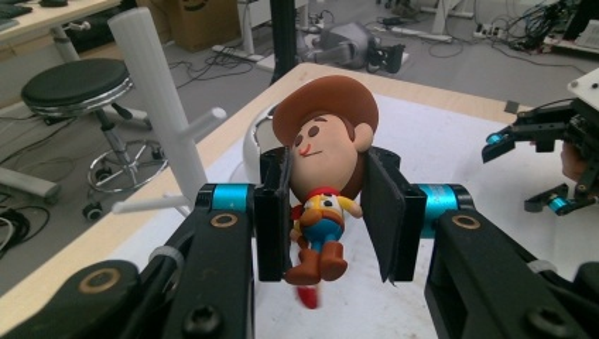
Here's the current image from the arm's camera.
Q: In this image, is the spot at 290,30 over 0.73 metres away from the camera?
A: Yes
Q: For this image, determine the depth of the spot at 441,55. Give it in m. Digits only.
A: 2.344
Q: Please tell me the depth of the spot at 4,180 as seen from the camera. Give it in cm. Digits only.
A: 128.7
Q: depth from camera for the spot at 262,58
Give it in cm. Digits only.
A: 225.5
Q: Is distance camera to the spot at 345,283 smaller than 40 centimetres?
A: Yes
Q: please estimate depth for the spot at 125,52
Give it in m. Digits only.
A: 0.142
